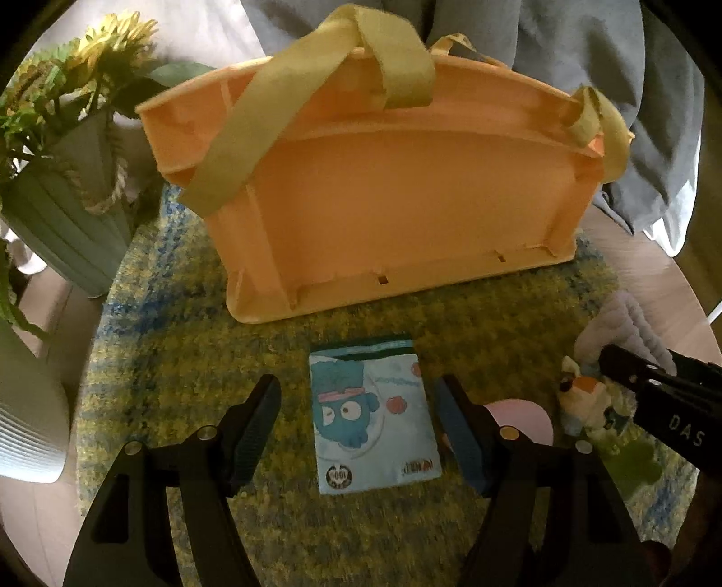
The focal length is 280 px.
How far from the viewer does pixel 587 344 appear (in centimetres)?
14.2

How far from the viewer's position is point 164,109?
57 millimetres

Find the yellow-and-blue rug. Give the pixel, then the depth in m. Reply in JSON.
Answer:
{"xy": [181, 361], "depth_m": 0.153}

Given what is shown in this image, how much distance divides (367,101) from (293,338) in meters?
0.13

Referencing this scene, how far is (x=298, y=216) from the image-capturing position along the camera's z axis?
0.404ft

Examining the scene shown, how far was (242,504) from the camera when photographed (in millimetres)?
108

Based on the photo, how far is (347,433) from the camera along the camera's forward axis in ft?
0.35

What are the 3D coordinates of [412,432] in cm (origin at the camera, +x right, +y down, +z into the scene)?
(2.3, 5.3, 10.8)

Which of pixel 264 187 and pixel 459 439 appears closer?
pixel 459 439

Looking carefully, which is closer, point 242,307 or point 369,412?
point 369,412

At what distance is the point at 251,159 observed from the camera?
3.14 inches

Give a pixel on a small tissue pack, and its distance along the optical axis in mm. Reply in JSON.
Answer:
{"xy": [373, 420], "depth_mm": 111}

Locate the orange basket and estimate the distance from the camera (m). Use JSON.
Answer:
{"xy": [397, 208], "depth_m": 0.135}

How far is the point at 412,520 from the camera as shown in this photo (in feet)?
0.34

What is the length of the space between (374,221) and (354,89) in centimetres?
7.5

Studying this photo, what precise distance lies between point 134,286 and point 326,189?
7.95 inches

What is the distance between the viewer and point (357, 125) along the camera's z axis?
0.276 feet

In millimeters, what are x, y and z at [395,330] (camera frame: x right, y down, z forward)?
(23, 14, 168)

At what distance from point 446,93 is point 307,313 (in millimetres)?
137
